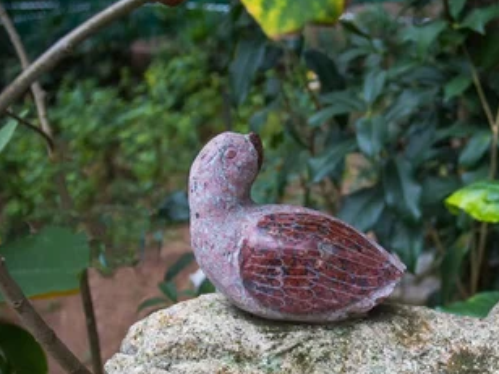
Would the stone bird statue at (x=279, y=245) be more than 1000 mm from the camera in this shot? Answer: nope
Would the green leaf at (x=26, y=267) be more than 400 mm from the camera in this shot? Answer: yep
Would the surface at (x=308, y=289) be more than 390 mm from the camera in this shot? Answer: yep
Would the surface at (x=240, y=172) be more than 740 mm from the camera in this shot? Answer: nope
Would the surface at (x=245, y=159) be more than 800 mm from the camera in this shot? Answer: nope
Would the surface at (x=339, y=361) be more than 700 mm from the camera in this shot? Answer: nope
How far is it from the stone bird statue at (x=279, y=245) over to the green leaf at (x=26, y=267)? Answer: roughly 195 mm
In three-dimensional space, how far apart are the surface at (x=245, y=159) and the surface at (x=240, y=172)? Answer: roughly 8 mm
